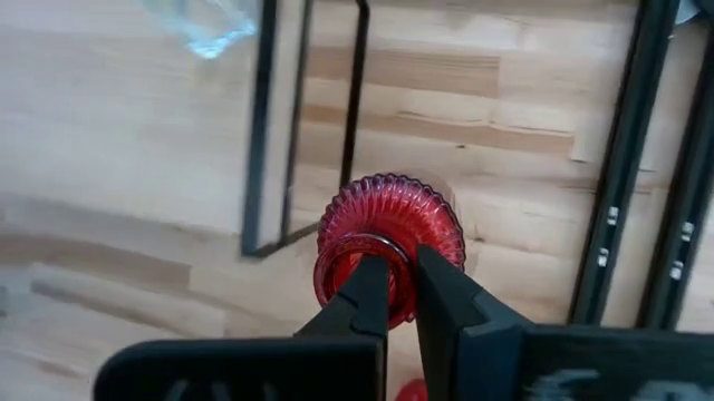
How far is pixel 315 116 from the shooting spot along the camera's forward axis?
36.7cm

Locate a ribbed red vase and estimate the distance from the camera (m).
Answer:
[387, 228], 0.116 m

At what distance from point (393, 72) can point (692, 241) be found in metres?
0.290

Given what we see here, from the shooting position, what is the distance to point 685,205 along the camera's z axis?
289mm

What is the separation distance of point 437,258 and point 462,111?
27.1cm

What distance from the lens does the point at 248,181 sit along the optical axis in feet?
0.629

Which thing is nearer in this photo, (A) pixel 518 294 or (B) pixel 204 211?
(B) pixel 204 211

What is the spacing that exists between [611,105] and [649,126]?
3.4cm

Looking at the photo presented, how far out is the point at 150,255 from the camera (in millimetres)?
424

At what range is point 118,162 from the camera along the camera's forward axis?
0.247 m

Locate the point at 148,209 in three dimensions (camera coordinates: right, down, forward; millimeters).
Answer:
(-147, 6, 245)

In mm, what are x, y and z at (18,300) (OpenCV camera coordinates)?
(-458, 131, 474)

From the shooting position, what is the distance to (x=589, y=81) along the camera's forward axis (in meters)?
0.311

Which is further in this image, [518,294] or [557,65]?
[518,294]

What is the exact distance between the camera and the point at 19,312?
47.5cm

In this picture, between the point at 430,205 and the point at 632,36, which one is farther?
the point at 632,36

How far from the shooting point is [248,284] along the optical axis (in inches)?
15.76

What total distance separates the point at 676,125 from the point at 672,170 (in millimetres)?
38
